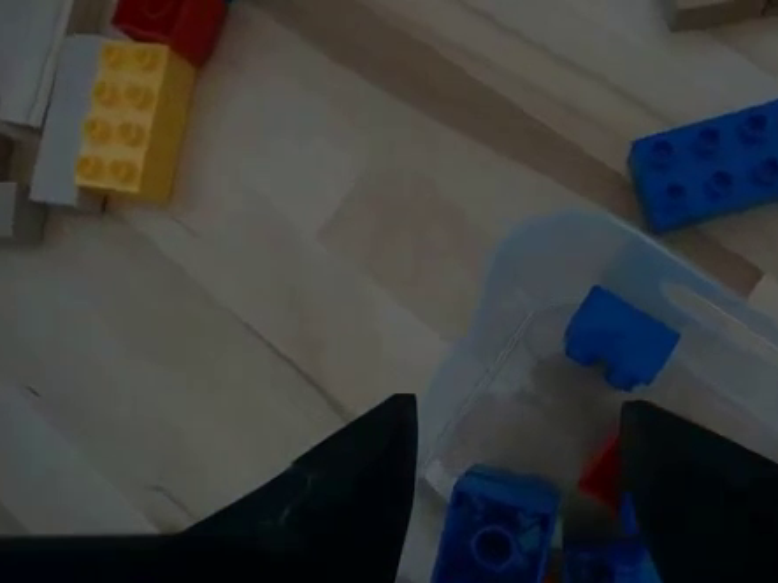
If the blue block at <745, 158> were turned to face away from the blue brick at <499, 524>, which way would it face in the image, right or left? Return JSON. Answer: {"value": "right"}
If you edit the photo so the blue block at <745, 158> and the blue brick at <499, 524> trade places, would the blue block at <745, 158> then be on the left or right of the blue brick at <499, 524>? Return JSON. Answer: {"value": "left"}
